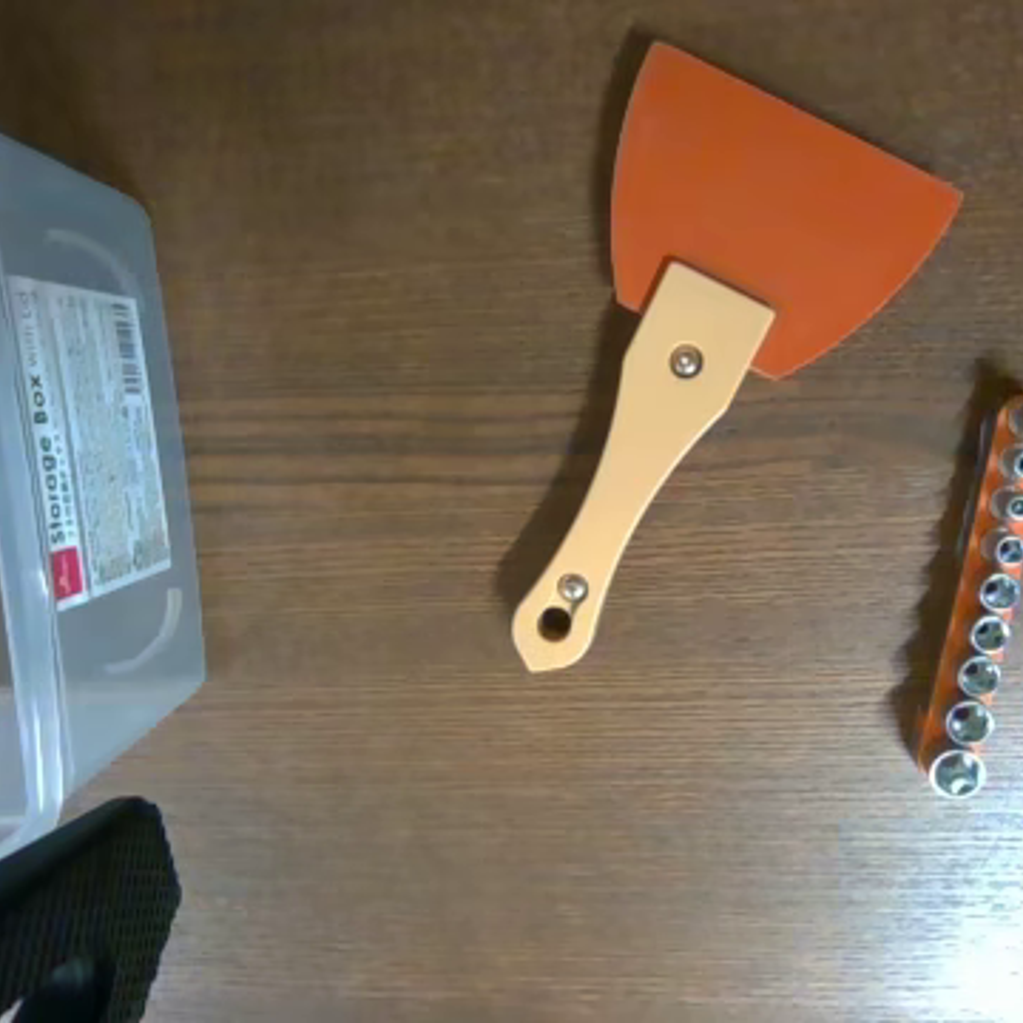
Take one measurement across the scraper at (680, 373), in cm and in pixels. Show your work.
Actual size ≈ 18.3 cm
Endpoints: (532, 670), (809, 116)
Size in the image = sqrt((809 - 532)^2 + (670 - 116)^2) = 619 px
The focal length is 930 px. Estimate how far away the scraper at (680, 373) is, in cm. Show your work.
Distance = focal length * actual size / size in the image = 930 * 18.3 / 619 = 27.5 cm
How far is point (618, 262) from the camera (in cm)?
27.2
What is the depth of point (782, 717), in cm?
29.9
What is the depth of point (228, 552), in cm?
30.6
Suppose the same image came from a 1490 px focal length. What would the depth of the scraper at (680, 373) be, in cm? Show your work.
Distance = focal length * actual size / size in the image = 1490 * 18.3 / 619 = 44.1 cm
